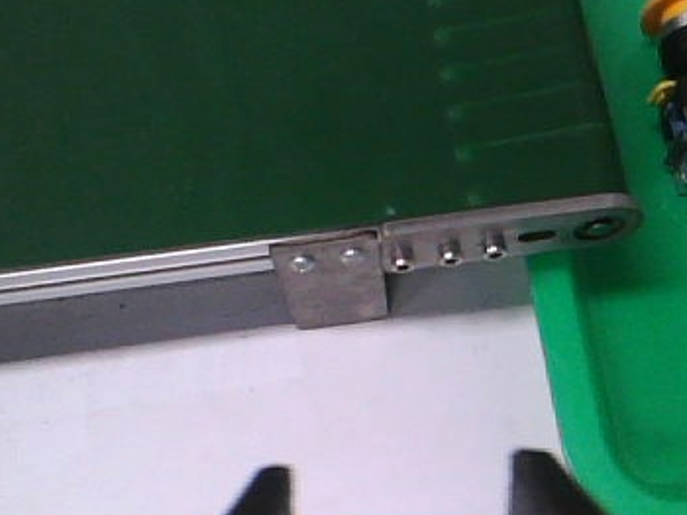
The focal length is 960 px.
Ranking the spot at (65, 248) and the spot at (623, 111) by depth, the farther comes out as the spot at (623, 111).
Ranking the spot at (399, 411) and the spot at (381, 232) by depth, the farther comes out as the spot at (399, 411).
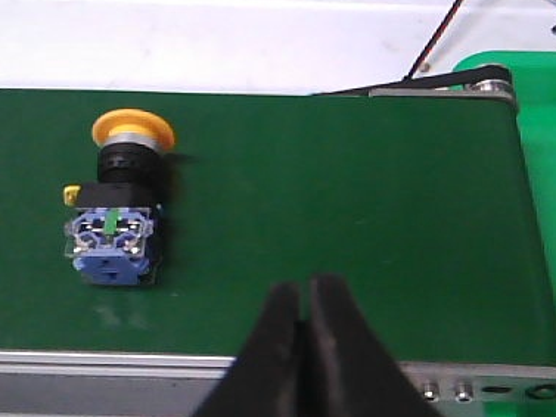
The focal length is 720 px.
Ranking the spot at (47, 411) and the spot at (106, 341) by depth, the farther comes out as the spot at (47, 411).
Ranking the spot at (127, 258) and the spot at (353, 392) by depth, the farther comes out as the spot at (127, 258).
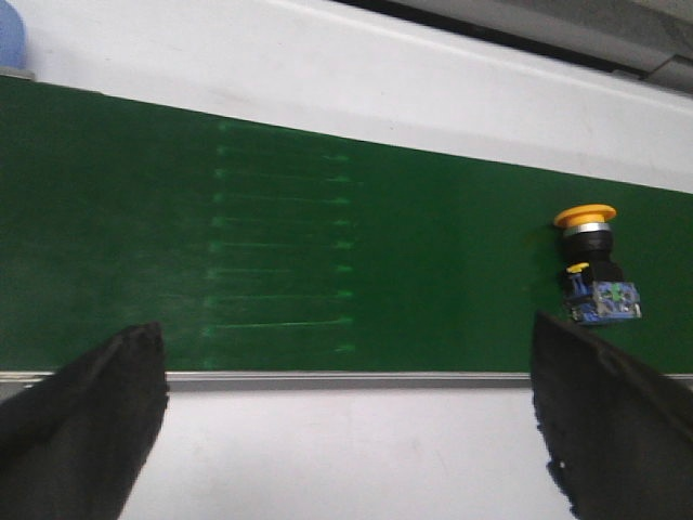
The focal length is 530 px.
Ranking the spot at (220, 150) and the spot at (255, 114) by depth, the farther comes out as the spot at (255, 114).
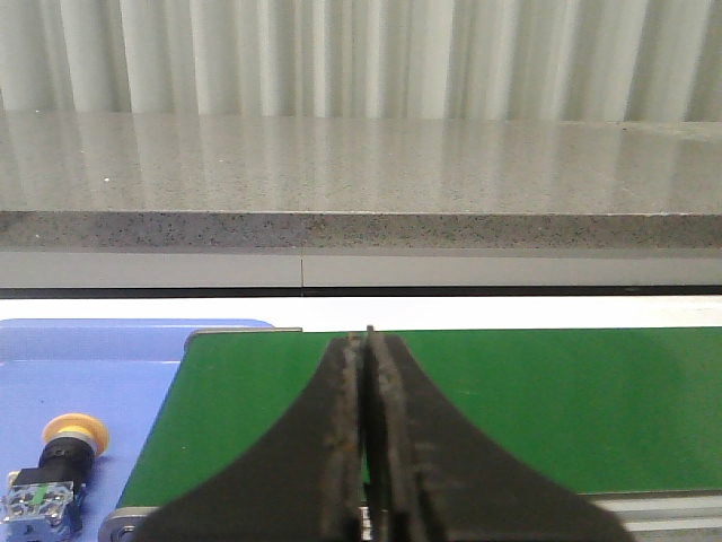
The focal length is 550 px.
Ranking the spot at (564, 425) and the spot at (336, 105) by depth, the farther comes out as the spot at (336, 105).
